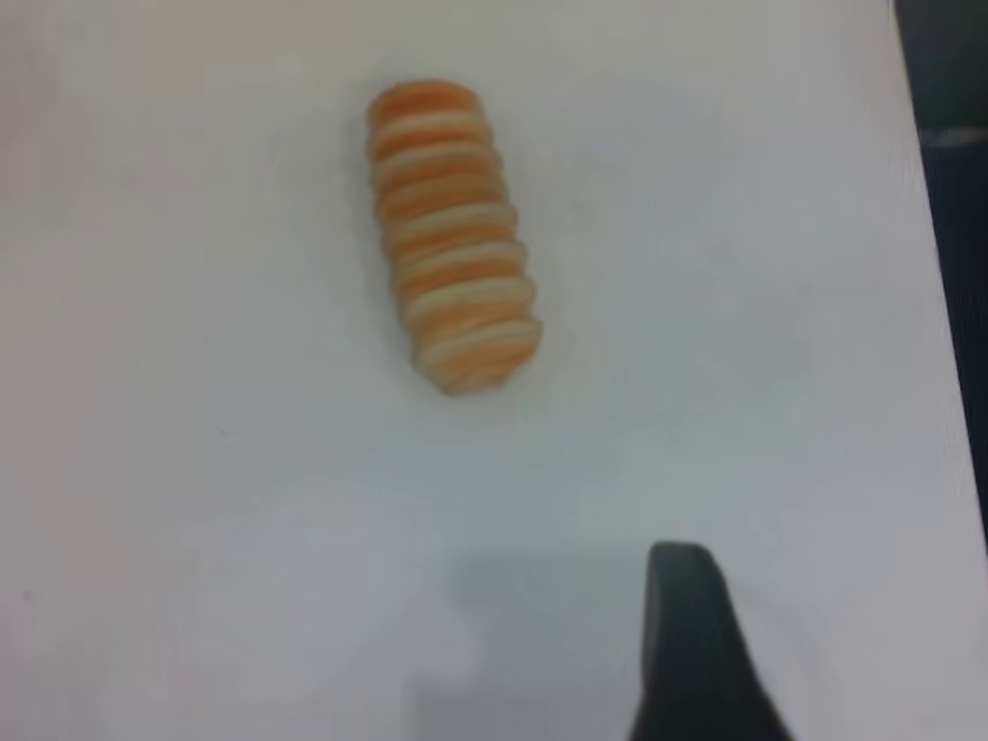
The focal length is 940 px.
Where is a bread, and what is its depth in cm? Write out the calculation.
Location: (453, 232)
Opposite edges: (412, 81), (489, 387)
Apparent size = √((489 - 412)² + (387 - 81)²) = 316 px
Physical size ≈ 14.9 cm
Depth = focal length · physical size / apparent size = 940 · 14.9 / 316 = 44.3 cm
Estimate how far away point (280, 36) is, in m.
0.47
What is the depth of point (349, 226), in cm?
45.4
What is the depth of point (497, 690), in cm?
41.4
